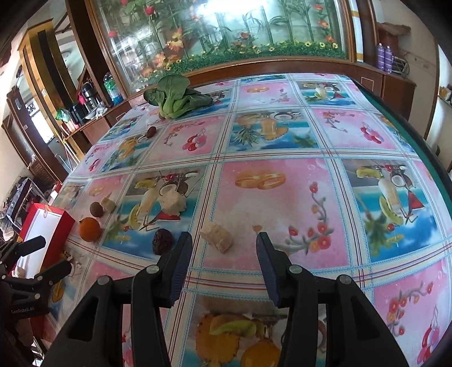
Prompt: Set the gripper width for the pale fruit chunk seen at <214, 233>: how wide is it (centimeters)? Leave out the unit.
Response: 1.8

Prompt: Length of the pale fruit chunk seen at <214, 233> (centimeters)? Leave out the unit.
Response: 2.9

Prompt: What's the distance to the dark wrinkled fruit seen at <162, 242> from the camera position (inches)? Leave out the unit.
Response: 5.6

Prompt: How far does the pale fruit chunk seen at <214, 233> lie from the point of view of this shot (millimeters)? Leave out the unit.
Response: 143

